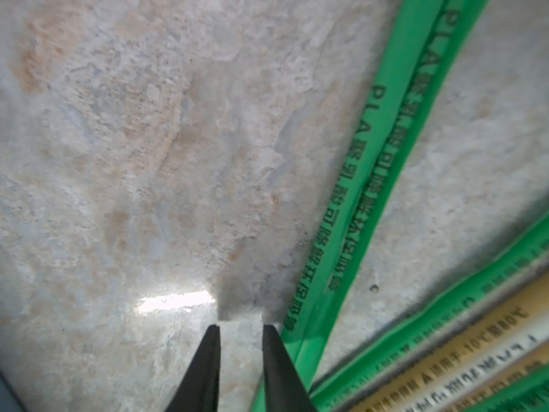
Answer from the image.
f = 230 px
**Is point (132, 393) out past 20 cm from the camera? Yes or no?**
No

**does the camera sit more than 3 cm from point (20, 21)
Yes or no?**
Yes

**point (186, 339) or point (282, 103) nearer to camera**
point (282, 103)

